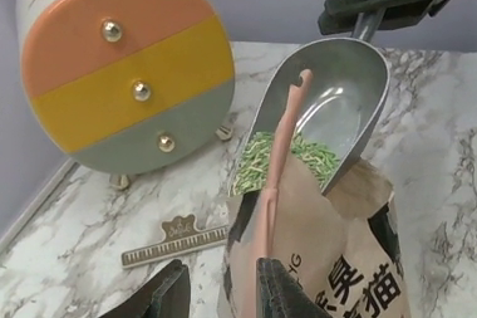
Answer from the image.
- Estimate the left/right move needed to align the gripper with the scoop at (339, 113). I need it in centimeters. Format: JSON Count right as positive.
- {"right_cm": 7.5}
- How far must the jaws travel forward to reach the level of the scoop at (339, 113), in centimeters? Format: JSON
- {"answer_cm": 19.0}
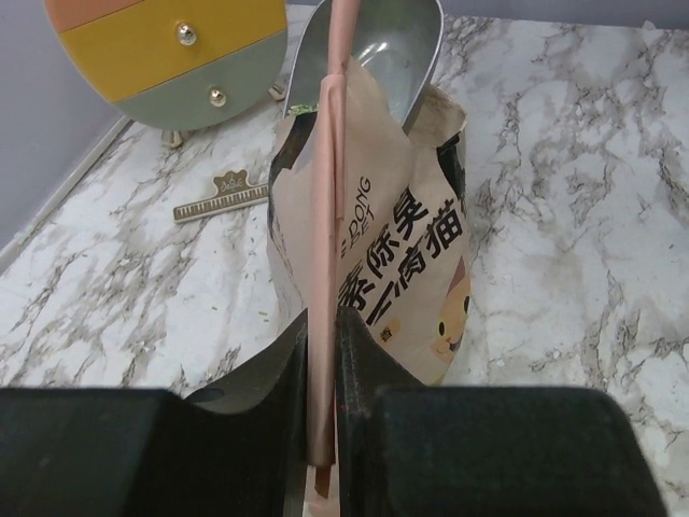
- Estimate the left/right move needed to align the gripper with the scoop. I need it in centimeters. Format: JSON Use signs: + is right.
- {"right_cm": 3.8}
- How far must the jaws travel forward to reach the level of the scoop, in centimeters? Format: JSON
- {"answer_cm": 17.8}
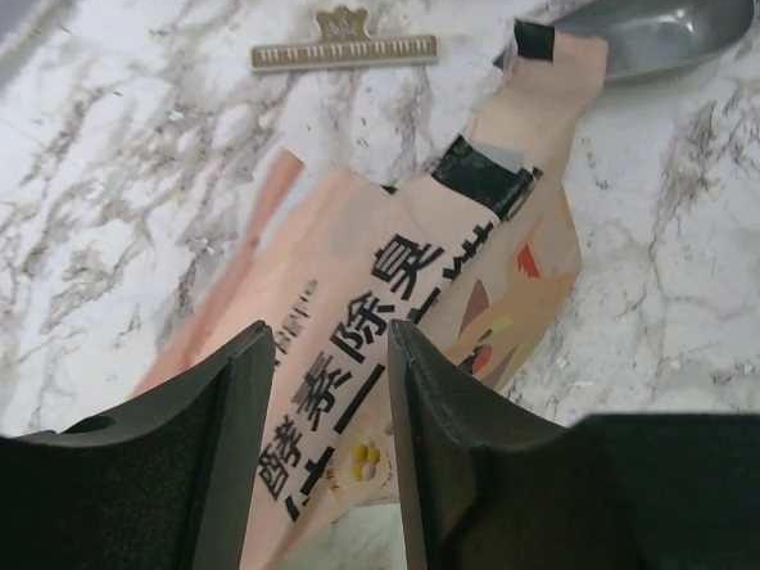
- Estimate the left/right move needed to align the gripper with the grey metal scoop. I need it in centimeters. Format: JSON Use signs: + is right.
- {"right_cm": 25.9}
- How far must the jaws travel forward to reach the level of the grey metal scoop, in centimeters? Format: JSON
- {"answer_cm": 31.4}
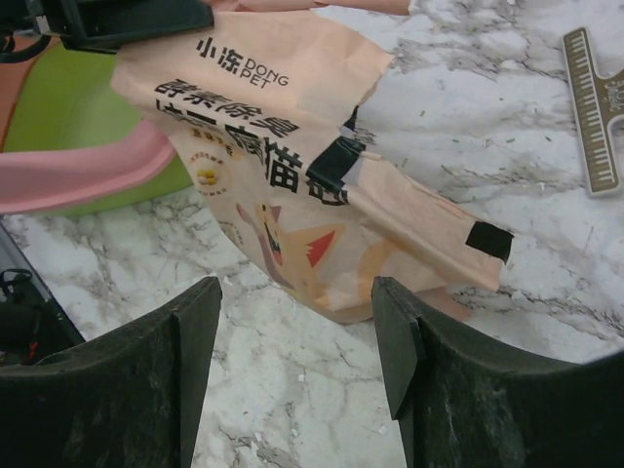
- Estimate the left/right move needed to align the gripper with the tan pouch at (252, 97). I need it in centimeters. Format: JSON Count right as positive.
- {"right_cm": -2.9}
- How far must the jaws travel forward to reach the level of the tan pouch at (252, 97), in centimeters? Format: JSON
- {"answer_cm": 13.8}
